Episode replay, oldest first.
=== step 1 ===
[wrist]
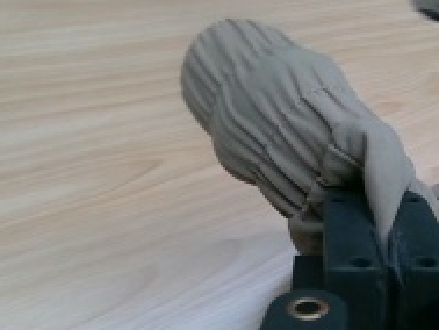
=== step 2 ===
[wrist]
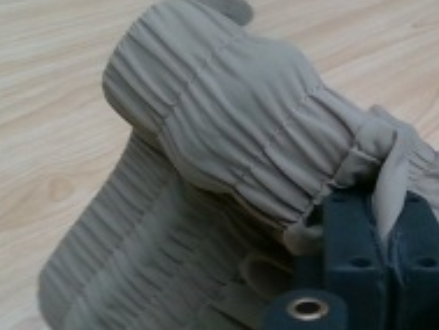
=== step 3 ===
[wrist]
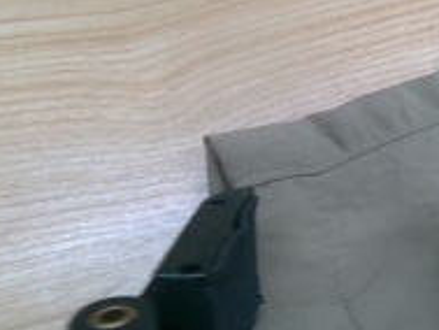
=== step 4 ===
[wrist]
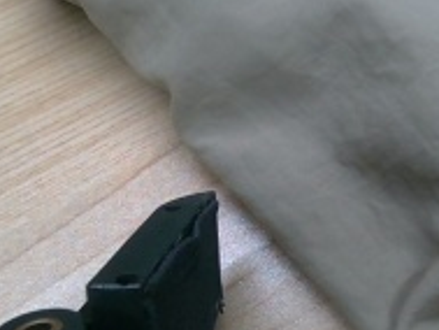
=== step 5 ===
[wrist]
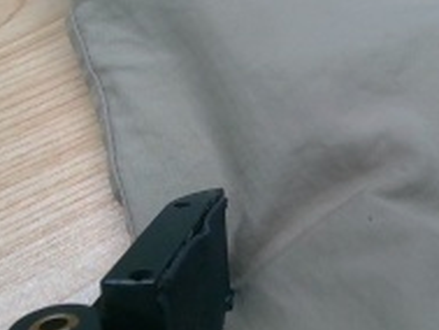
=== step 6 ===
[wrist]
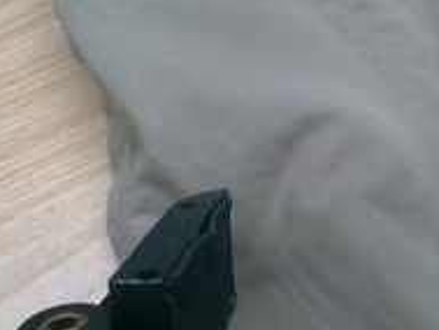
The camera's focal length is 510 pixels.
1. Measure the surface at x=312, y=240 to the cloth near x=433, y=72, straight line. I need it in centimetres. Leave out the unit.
5.4
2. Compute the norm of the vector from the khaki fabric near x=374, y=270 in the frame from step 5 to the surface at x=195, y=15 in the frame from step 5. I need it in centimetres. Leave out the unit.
7.8
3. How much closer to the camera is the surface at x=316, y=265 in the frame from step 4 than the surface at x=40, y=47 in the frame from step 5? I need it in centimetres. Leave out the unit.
6.7
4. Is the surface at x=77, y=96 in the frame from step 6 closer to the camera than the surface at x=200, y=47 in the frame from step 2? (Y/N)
N
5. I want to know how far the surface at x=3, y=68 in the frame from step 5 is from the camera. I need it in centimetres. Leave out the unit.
15.6
